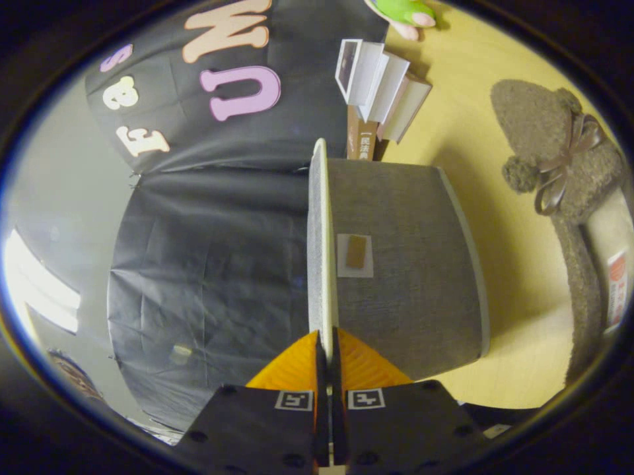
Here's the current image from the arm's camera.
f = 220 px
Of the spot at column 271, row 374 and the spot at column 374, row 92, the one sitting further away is the spot at column 374, row 92.
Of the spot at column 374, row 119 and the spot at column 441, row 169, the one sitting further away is the spot at column 374, row 119.
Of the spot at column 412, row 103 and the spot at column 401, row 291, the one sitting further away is the spot at column 412, row 103.
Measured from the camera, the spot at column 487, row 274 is 17.3 centimetres away.
